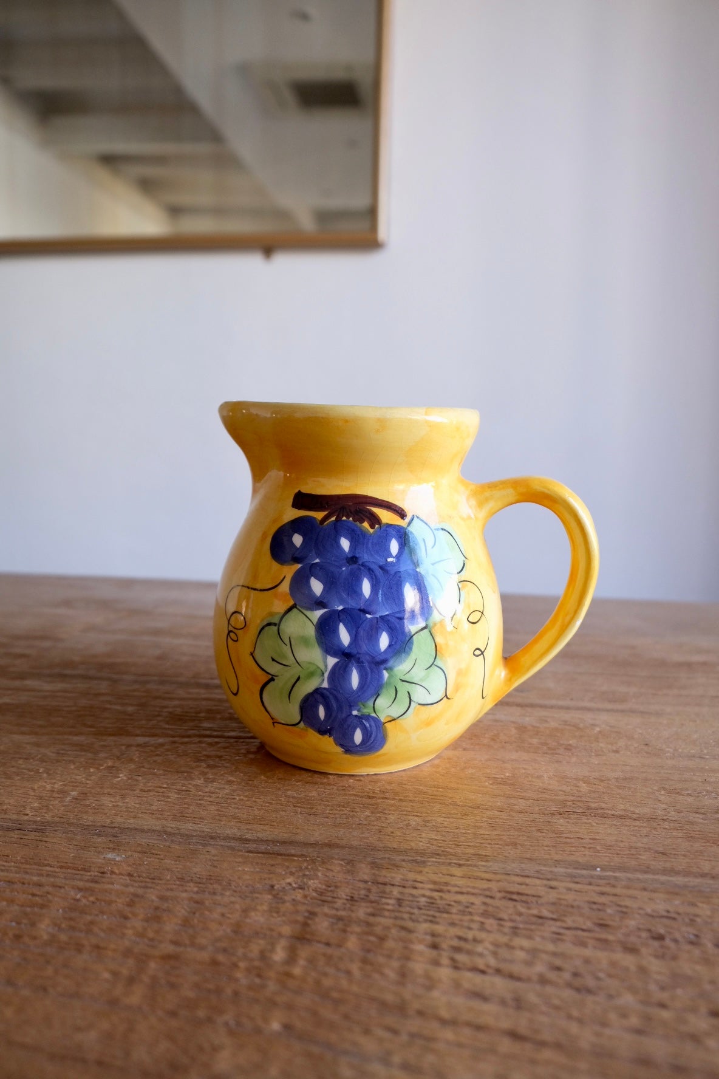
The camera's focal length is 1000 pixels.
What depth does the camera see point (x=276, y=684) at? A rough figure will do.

It's about 16 inches away.

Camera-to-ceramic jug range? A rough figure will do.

16 inches from the camera.

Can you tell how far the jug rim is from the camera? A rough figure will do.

Maybe 15 inches.

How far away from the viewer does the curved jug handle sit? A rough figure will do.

About 17 inches from the camera.

